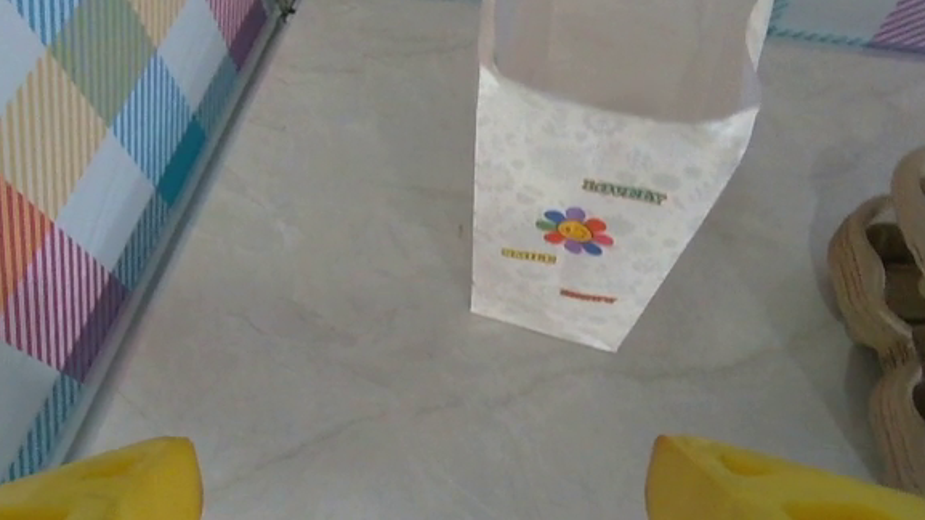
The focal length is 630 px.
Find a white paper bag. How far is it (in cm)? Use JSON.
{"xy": [627, 10], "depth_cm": 46.0}
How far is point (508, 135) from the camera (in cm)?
29.0
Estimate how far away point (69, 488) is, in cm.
7.4
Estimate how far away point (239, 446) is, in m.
0.444
